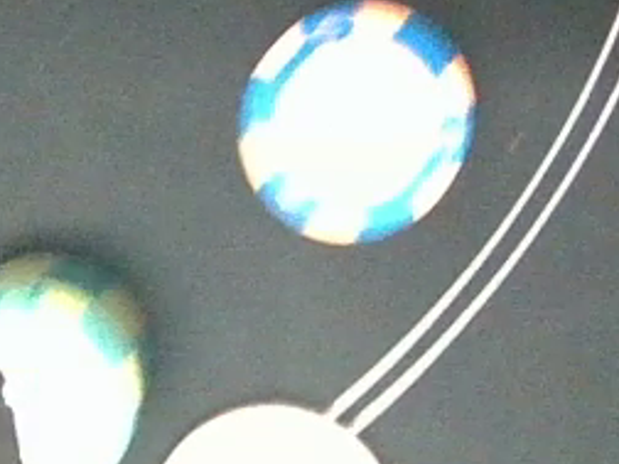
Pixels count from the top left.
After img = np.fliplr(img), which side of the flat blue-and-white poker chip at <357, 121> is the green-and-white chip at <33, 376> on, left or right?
right
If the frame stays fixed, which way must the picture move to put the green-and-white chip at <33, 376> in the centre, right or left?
right
